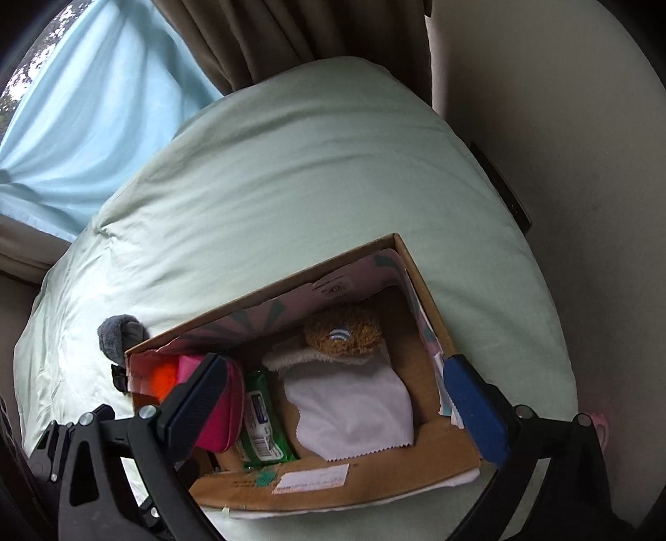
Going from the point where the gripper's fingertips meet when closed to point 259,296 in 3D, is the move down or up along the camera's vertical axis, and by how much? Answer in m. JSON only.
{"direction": "up", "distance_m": 0.028}

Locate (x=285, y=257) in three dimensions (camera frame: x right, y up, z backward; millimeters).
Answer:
(-57, 32, -302)

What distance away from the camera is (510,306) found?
0.694 ft

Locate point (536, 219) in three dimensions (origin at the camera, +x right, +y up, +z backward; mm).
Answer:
(392, 126, -365)

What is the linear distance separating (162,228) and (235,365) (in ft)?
1.120

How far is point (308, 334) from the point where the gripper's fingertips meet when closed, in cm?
9.5

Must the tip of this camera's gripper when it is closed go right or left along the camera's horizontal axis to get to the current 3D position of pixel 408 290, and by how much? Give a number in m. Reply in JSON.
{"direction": "right", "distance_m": 0.057}

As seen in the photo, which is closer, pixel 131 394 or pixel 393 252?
pixel 393 252

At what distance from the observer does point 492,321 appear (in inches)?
8.47

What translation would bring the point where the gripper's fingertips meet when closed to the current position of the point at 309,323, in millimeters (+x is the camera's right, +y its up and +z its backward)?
(-23, 2, -95)

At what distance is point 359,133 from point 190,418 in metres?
0.379

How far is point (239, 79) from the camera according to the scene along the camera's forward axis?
41.2 cm

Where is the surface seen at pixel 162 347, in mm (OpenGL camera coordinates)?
(-174, -64, -213)

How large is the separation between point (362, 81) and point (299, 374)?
0.469 metres

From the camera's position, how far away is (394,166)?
0.967 ft

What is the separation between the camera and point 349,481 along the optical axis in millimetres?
148

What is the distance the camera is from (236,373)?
8.56 inches

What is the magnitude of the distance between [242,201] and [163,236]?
183 mm

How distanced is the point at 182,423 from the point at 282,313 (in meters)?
0.152

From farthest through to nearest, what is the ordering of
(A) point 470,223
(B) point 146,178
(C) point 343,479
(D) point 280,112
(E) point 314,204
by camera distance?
(B) point 146,178 → (D) point 280,112 → (E) point 314,204 → (A) point 470,223 → (C) point 343,479

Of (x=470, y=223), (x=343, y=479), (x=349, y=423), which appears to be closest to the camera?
(x=343, y=479)

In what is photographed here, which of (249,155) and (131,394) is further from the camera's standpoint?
(249,155)

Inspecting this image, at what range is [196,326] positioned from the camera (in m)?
0.199

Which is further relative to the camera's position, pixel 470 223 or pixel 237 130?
pixel 237 130

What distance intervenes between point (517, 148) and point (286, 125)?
1.394ft

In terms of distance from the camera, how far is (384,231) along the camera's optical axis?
0.277m

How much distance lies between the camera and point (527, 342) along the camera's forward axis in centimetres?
19.6
